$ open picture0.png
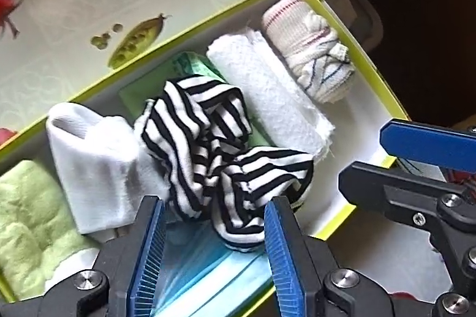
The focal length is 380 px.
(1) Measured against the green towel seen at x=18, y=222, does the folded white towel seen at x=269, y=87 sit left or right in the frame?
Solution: right
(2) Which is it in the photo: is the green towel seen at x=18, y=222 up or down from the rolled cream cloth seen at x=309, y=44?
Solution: down
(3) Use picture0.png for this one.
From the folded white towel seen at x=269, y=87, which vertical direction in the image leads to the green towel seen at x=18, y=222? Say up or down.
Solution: down
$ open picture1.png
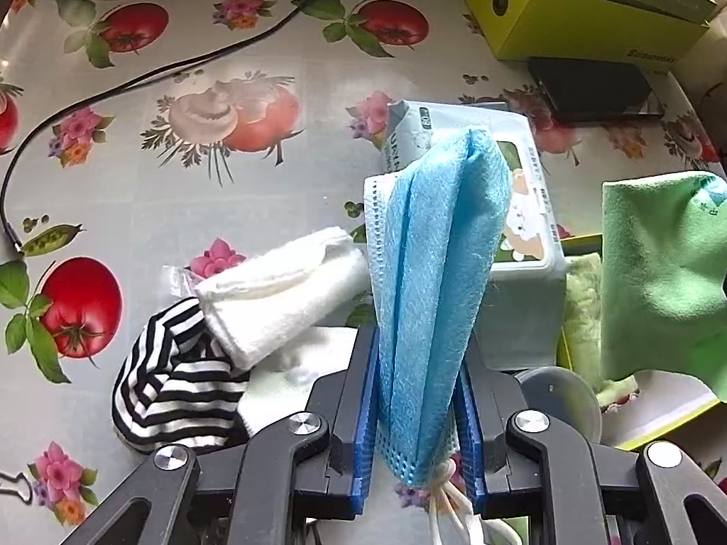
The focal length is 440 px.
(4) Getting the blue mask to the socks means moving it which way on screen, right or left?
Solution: left
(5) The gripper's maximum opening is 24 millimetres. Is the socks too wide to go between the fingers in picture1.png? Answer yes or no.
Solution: Yes.
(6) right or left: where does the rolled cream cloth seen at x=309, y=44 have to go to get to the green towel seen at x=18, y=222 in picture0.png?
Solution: left
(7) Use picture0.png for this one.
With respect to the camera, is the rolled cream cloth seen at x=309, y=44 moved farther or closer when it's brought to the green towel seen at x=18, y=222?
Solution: closer
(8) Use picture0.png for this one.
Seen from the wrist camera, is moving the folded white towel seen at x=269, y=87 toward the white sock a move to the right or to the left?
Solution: left
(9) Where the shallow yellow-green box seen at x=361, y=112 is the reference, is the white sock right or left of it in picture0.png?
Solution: left
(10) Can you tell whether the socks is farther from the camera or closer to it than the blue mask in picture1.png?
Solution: farther
